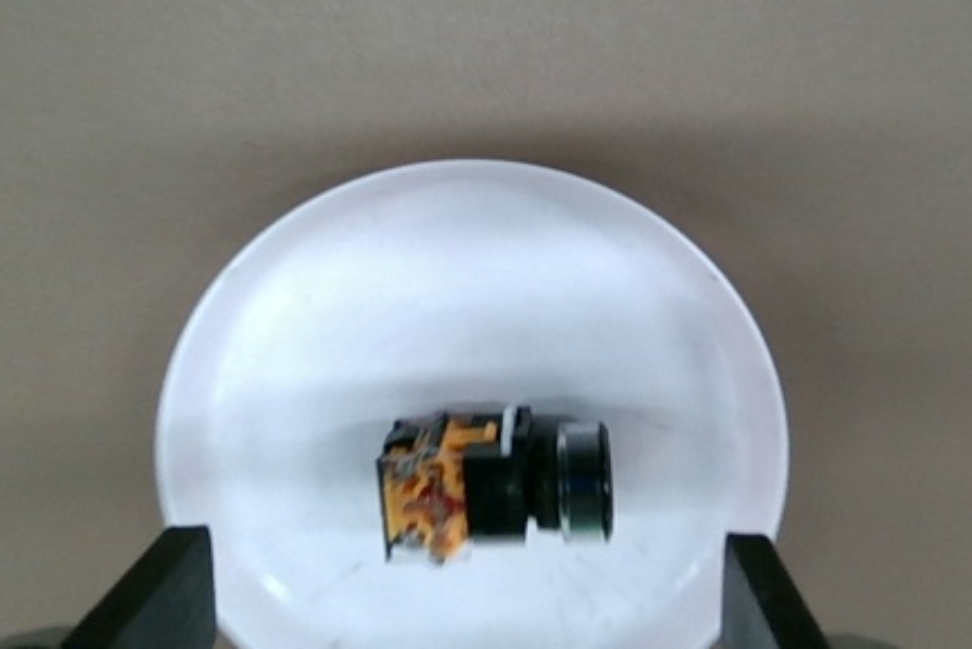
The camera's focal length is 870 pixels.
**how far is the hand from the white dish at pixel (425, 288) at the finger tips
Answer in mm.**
111 mm

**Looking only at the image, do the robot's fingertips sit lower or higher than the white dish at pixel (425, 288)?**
lower

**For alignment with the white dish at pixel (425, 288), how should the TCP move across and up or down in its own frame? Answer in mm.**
21 mm to the left; 32 mm up

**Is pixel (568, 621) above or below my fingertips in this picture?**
below

